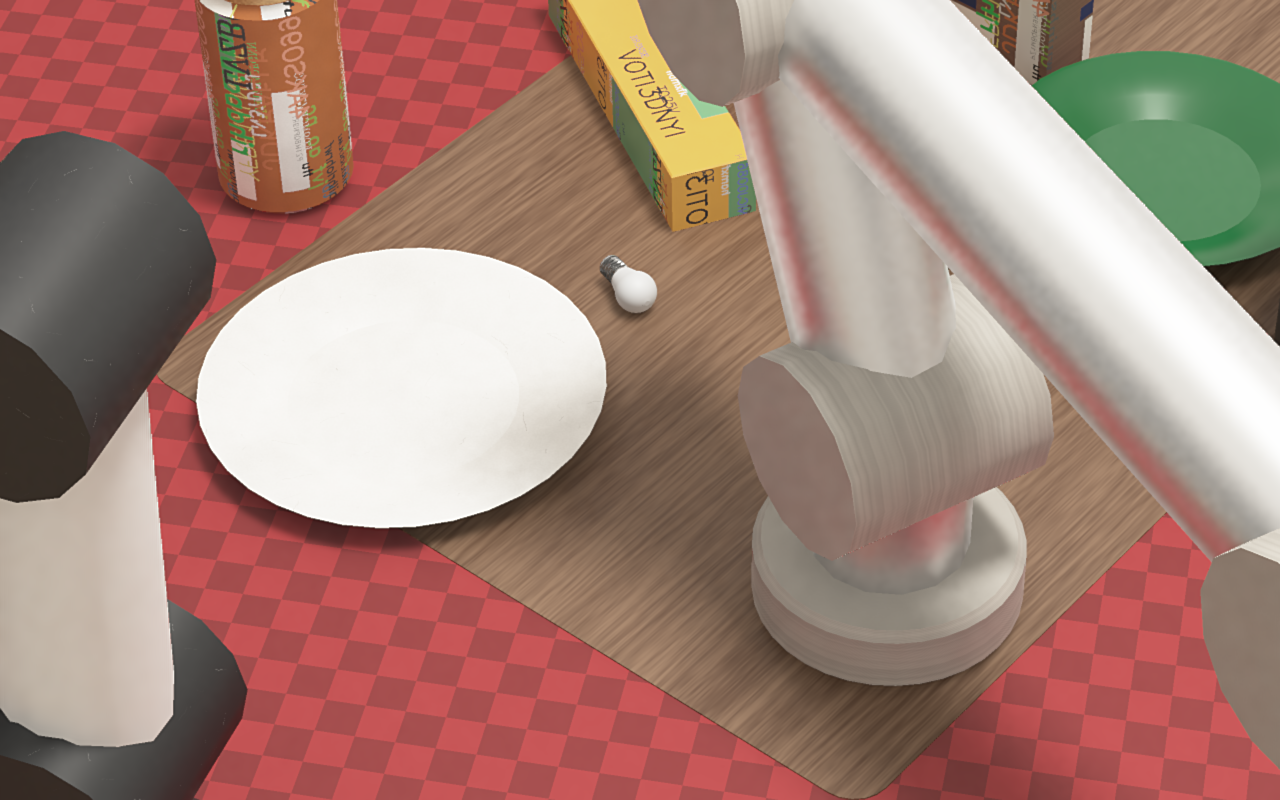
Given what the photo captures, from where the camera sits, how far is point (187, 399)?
163.1cm

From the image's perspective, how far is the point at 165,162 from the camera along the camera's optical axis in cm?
176.4

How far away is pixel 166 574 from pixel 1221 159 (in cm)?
58.7

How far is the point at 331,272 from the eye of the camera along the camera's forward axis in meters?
1.675

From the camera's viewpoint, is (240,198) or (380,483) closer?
(380,483)

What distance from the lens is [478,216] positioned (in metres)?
1.725

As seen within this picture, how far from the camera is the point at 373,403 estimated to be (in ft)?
5.314

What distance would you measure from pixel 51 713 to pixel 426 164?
0.573 metres

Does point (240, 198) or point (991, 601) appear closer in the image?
point (991, 601)

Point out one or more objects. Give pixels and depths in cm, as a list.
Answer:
- bulb (629, 285): 165.6 cm

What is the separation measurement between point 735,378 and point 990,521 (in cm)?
17.7

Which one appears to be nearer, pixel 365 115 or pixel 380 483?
pixel 380 483

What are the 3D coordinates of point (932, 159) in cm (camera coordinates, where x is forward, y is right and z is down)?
(128.8, 11.1, -9.1)

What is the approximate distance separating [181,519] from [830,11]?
43.3 cm

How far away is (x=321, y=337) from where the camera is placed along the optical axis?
165.2 cm

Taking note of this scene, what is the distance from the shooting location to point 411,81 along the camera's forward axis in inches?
71.24

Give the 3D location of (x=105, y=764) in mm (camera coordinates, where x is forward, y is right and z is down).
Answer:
(1257, -198, 135)

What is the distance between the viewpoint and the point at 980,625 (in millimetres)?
1474
